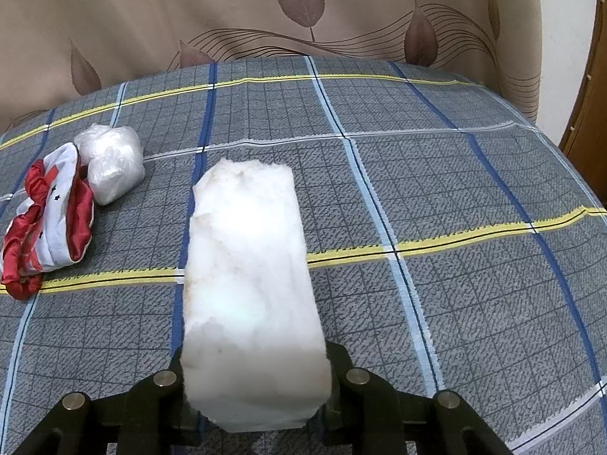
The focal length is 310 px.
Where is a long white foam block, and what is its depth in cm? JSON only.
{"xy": [257, 369], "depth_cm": 6.5}
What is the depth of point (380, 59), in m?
0.309
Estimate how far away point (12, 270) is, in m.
0.138
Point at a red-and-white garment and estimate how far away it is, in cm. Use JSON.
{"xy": [49, 234], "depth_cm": 14.5}
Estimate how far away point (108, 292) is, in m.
0.147
